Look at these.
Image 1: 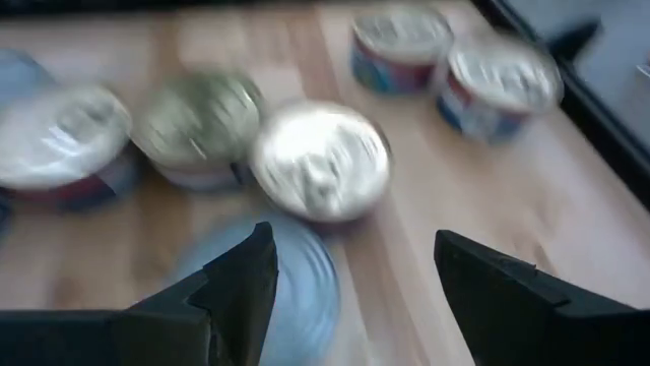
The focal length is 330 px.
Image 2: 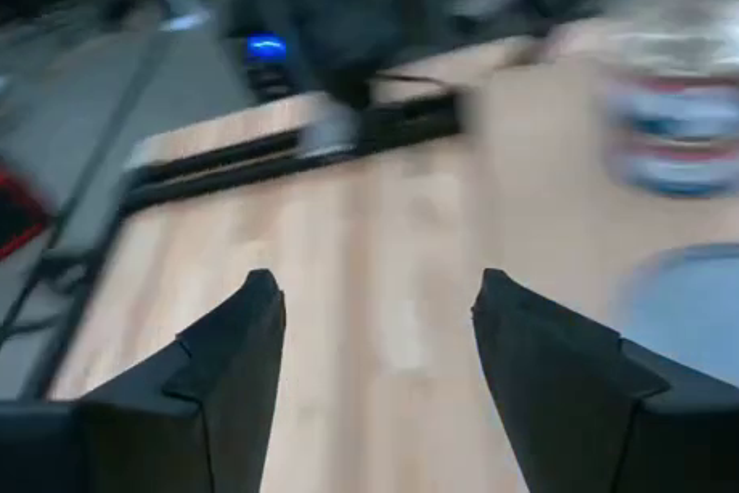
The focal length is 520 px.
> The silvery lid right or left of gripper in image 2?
right
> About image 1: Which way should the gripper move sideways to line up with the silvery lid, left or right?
left
